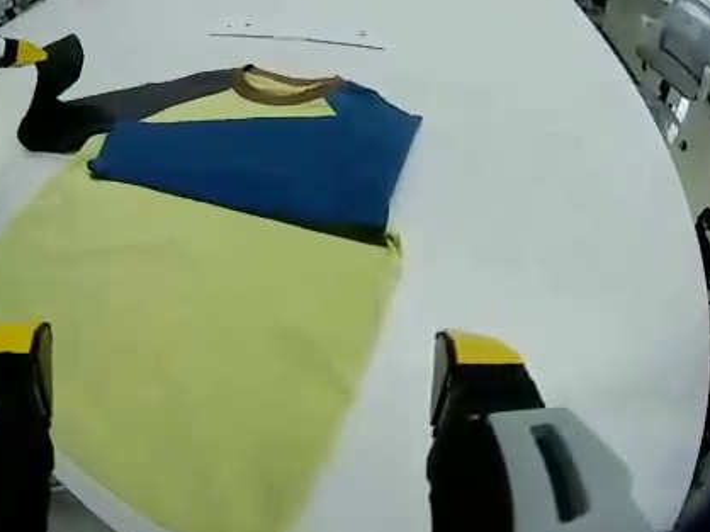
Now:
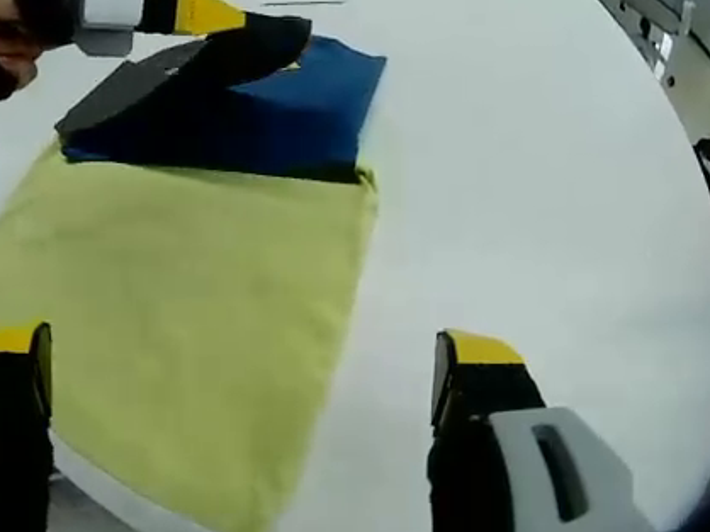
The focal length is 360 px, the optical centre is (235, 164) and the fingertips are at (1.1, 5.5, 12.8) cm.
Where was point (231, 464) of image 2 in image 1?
[233, 497]
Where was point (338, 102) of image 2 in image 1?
[372, 161]
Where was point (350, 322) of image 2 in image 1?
[363, 382]
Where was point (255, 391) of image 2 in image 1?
[264, 436]
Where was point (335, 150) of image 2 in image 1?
[365, 210]
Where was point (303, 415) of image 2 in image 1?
[307, 462]
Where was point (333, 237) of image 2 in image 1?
[355, 295]
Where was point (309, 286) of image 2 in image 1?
[326, 340]
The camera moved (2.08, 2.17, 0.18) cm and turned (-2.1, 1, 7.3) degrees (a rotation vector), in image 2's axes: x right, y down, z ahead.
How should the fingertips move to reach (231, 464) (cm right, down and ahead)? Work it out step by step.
Match in image 1: (233, 497)
Lens distortion: too large to triangulate
Estimated depth ~ 13.6 cm
Right of the camera ~ -0.2 cm
Down from the camera ~ 15.3 cm
From the fingertips = (right, down, depth) - fingertips = (-0.2, 15.3, 13.6) - (1.1, 5.5, 12.8) = (-1.3, 9.8, 0.8) cm
If I closed now, would that point be between the fingertips? no
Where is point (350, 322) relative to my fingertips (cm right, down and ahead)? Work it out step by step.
Match in image 1: (363, 382)
Lens distortion: too large to triangulate
Estimated depth ~ 17.6 cm
Right of the camera ~ 6.3 cm
Down from the camera ~ 8.6 cm
From the fingertips = (right, down, depth) - fingertips = (6.3, 8.6, 17.6) - (1.1, 5.5, 12.8) = (5.2, 3.1, 4.8) cm
If I closed now, would that point be between the fingertips? no
